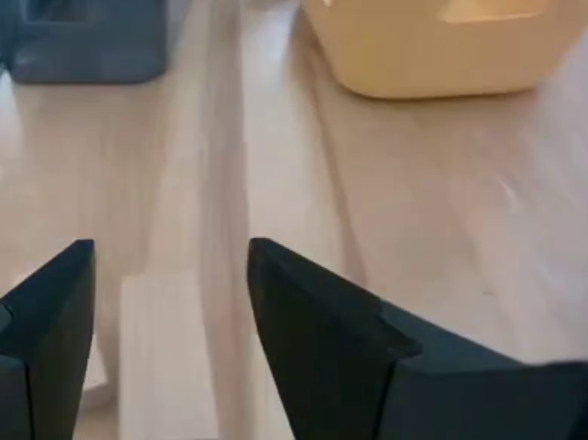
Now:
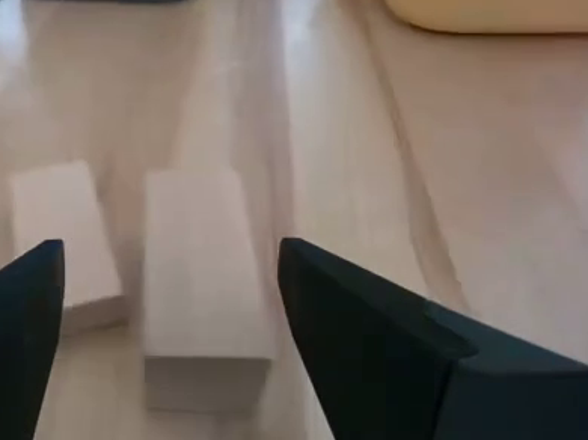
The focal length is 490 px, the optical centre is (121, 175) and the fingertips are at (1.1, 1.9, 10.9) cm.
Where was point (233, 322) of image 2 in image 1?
[188, 409]
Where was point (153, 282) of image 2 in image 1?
[128, 378]
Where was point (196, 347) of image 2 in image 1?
[160, 432]
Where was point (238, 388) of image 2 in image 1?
out of view
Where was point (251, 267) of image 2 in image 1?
[204, 359]
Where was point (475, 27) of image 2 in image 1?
[405, 94]
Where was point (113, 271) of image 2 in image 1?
[100, 363]
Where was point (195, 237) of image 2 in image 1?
[160, 335]
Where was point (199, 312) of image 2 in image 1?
[163, 399]
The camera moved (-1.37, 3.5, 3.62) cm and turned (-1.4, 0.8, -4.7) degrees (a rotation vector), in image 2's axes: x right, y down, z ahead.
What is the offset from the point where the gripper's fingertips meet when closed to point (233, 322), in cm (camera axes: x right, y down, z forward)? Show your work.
Match in image 1: (188, 409)
Lens distortion: small
Without the rotation = (188, 409) rotated by (1.4, -0.8, 4.7) degrees = (162, 398)
Parallax in y = 398 - 322 = 76 px
Pixels from centre = 398 - 175 = 223 px
Depth = (focal length × move down - pixels from centre × move ahead) / parallax = (490 × 3.5 - 223 × 3.62) / 76 = (1715 - 807.26) / 76 = 907.74 / 76 = 11.9 cm
Right of the camera = (x - centre x) × depth / focal length = (233 - 121) × 11.9 / 490 = 2.7 cm
Down from the camera = (y - centre y) × depth / focal length = (322 - 175) × 11.9 / 490 = 3.6 cm
Offset = (right, down, depth) - fingertips = (2.7, 3.6, 11.9) - (1.1, 1.9, 10.9) = (1.6, 1.7, 1.0) cm
Between the fingers? no
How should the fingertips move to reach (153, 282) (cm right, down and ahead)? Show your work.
Match in image 1: (128, 378)
Lens distortion: small
Without the rotation = (128, 378) rotated by (1.4, -0.8, 4.7) degrees = (105, 364)
Parallax in y = 364 - 282 = 82 px
Pixels from centre = 364 - 175 = 189 px
Depth = (focal length × move down - pixels from centre × move ahead) / parallax = (490 × 3.5 - 189 × 3.62) / 82 = (1715 - 684.18) / 82 = 1030.82 / 82 = 12.6 cm
Right of the camera = (x - centre x) × depth / focal length = (153 - 121) × 12.6 / 490 = 0.8 cm
Down from the camera = (y - centre y) × depth / focal length = (282 - 175) × 12.6 / 490 = 2.8 cm
Offset = (right, down, depth) - fingertips = (0.8, 2.8, 12.6) - (1.1, 1.9, 10.9) = (-0.3, 0.9, 1.7) cm
Between the fingers? maybe
